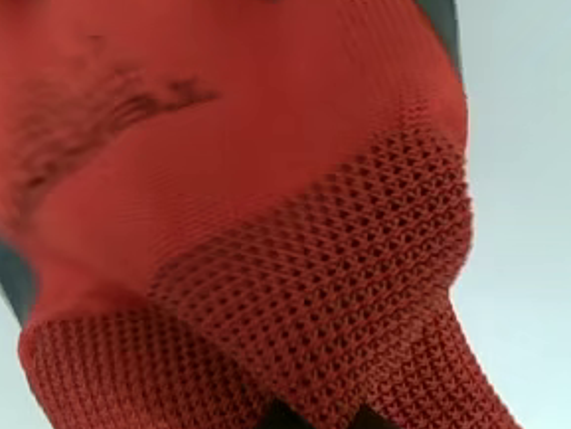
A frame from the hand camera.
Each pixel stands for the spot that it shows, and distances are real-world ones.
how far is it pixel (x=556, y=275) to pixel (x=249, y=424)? ~0.170 metres
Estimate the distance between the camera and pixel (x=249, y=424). ~0.107 metres
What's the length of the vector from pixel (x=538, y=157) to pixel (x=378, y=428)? ~0.173 metres
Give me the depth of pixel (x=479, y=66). ~0.241 metres
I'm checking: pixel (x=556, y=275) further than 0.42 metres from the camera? no
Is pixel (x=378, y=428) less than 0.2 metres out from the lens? yes
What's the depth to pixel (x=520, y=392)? ~0.250 metres
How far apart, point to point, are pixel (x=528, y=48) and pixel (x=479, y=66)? ~0.016 metres
